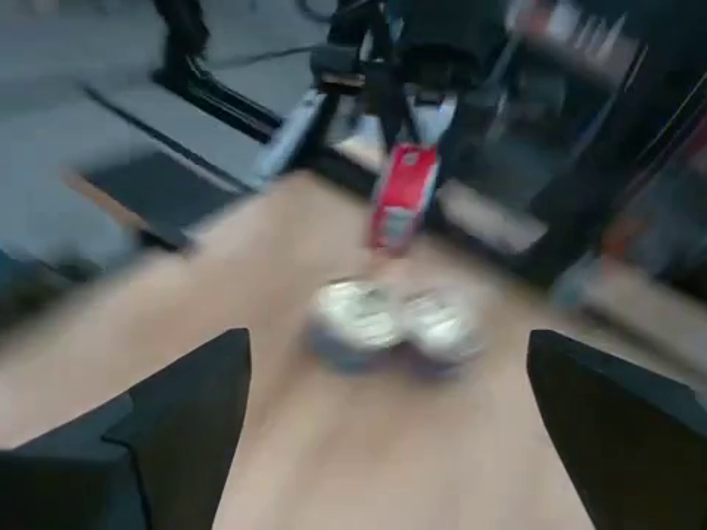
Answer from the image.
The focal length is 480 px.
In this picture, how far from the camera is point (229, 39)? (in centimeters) 338.6 centimeters
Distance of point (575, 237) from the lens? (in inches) 23.8 inches
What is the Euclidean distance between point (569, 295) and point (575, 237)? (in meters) 0.087 meters
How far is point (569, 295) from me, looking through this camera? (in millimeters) 648 millimeters
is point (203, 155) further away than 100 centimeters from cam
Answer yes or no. yes
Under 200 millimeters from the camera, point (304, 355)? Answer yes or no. no
